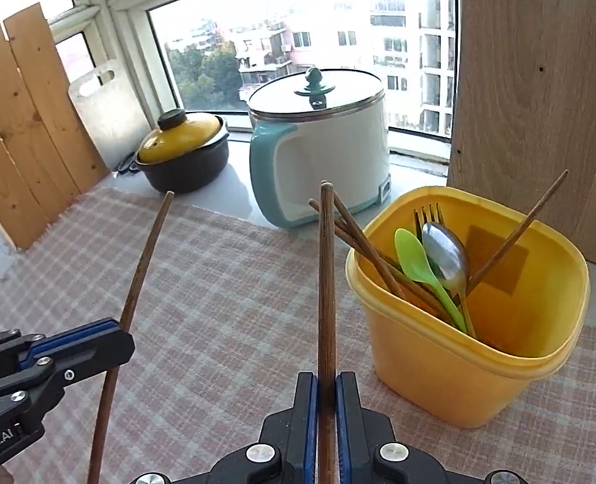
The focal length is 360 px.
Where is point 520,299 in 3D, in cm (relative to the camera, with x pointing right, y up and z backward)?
(17.2, -4.0, -23.8)

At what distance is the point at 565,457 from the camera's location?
0.628ft

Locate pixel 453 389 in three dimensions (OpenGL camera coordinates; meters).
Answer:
(0.097, -0.090, -0.195)

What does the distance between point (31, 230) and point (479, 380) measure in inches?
30.82

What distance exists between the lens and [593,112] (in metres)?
0.256

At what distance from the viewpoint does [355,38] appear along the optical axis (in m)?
0.490

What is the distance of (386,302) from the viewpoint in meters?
0.184

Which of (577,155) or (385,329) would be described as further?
(577,155)

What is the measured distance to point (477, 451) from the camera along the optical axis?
221 mm

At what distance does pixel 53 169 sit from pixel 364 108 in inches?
24.39

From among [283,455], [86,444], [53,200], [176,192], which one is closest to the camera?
[283,455]

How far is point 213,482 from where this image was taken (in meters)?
0.063

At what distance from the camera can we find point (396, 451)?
0.072 metres

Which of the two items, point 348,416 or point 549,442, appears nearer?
point 348,416

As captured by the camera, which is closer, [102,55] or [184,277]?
[184,277]

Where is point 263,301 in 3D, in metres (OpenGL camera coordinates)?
(-0.036, -0.063, -0.375)

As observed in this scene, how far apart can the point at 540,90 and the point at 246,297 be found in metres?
0.388

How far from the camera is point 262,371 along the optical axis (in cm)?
31.5

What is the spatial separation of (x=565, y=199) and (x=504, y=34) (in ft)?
0.637

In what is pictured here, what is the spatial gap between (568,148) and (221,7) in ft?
1.982

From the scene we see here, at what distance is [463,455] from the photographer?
0.222 metres

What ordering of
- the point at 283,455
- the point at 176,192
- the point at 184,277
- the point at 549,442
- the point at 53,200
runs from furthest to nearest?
the point at 53,200 > the point at 176,192 > the point at 184,277 > the point at 549,442 > the point at 283,455

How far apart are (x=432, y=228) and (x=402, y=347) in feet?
0.290
